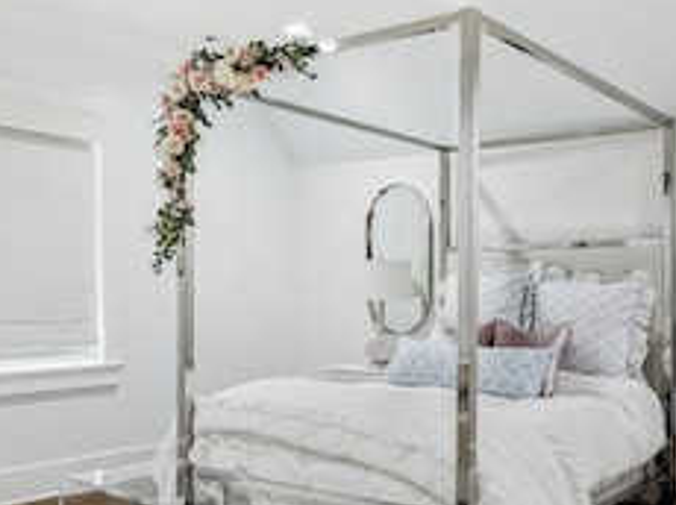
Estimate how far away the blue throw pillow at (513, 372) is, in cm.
391.6
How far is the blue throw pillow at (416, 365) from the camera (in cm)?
410.4
